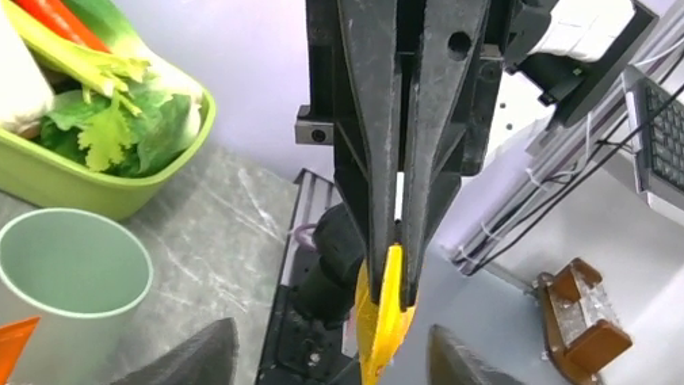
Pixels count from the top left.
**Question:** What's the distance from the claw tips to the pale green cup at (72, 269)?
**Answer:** It measures 285 millimeters.

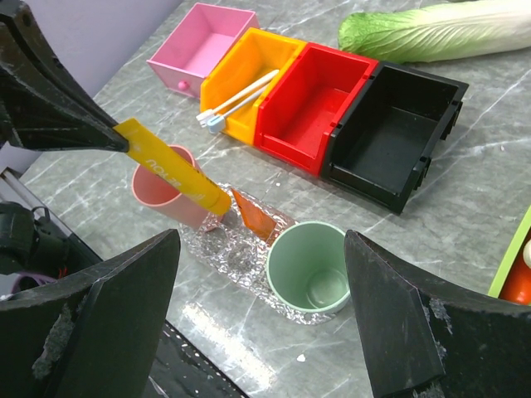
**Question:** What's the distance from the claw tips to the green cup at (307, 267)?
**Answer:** It measures 265 millimeters.

